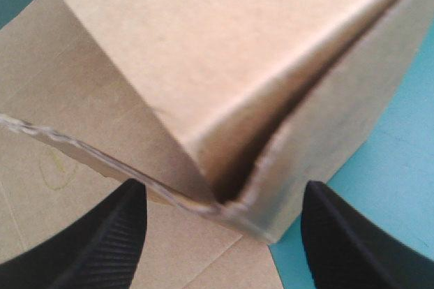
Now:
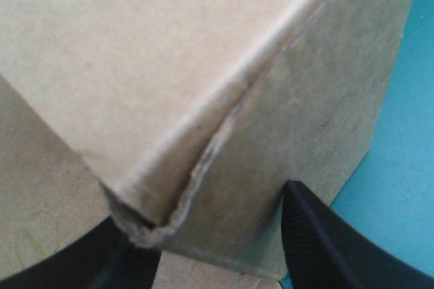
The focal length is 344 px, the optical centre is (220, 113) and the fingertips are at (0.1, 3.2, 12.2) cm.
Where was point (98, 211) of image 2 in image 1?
[116, 144]
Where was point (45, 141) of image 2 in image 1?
[73, 73]
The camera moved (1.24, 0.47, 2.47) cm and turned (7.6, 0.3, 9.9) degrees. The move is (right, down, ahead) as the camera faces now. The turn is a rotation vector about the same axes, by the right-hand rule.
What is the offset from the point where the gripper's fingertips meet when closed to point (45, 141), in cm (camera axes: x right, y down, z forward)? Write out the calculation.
In image 1: (73, 73)
Lens distortion: small
With the camera's turn undone = (73, 73) rotated by (-7.6, -0.3, -9.9) degrees = (70, 145)
Disparity in x = 70 - 45 = 25 px
Pixels from centre = 70 - 220 = -150 px
Depth = (focal length × move right - pixels from centre × move ahead) / disparity = (344 × 1.24 - (-150) × 2.47) / 25 = (426.56 - (-370.5)) / 25 = 797.06 / 25 = 31.9 cm
Right of the camera ≈ -16.1 cm
Down from the camera ≈ 2.5 cm
Offset = (right, down, depth) - fingertips = (-16.1, 2.5, 31.9) - (0.1, 3.2, 12.2) = (-16.2, -0.7, 19.7) cm
Between the fingers? no
